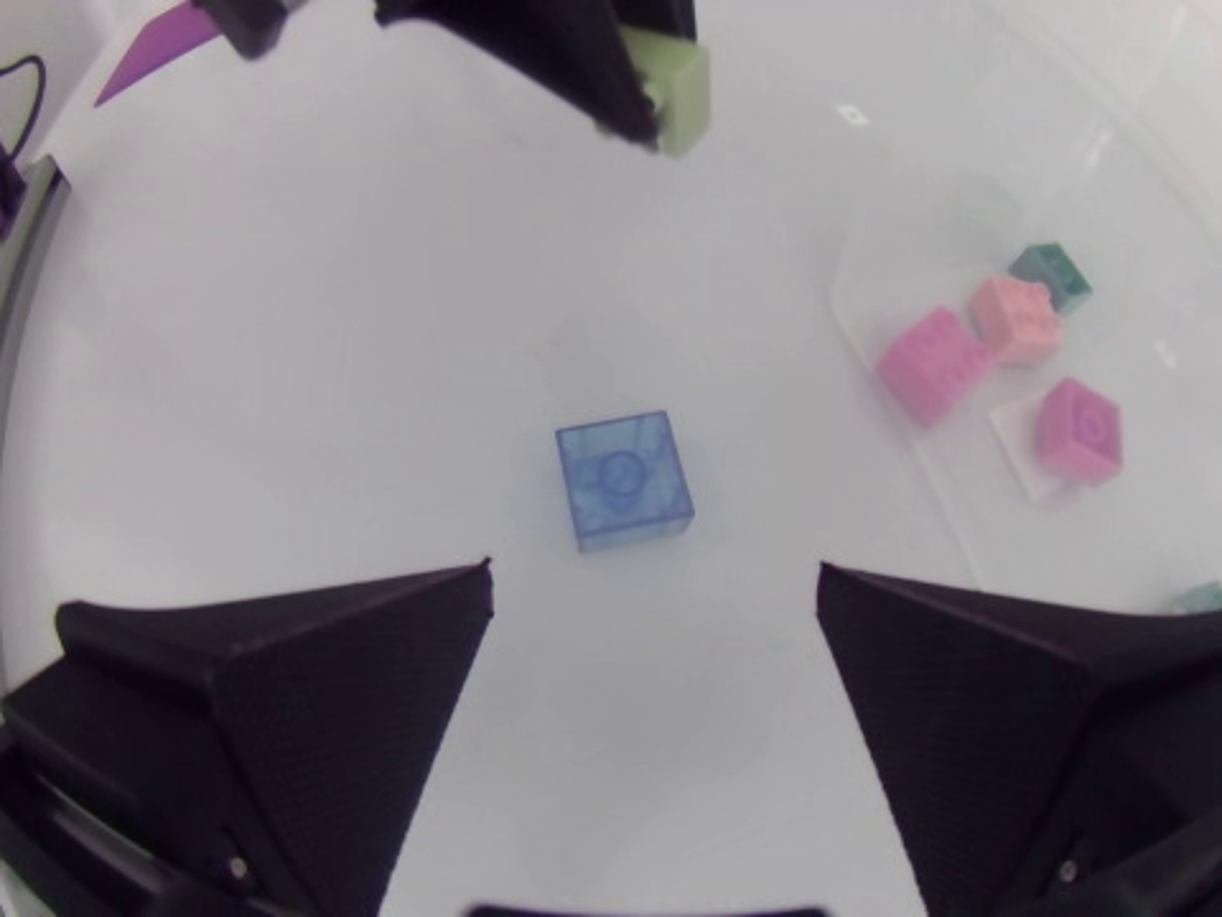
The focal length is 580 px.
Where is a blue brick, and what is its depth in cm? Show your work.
Position in the image: (627, 480)
Edge pixels: (613, 418), (637, 540)
Span in pixels = √((637 - 613)² + (540 - 418)²) = 124 px
Real span ≈ 3.4 cm
Depth = focal length × real span / span in pixels = 580 × 3.4 / 124 = 15.9 cm
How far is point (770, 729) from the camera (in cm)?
14.7
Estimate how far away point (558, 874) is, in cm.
12.3
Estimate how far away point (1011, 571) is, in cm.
17.4
